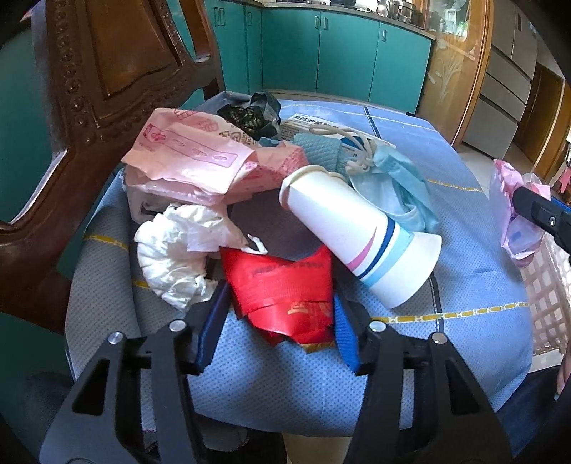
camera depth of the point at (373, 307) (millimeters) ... 123
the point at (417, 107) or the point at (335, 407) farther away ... point at (417, 107)
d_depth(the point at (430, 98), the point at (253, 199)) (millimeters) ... 904
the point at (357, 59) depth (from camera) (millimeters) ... 1148
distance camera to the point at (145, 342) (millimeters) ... 67
